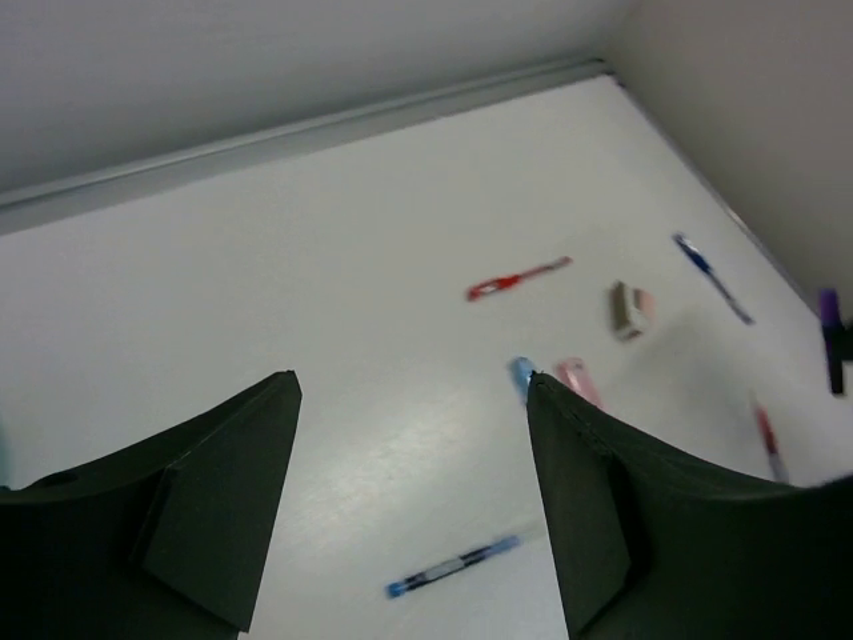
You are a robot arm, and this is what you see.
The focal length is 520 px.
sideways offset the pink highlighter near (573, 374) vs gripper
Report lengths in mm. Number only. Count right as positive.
150

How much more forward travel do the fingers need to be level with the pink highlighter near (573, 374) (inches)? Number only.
8.3

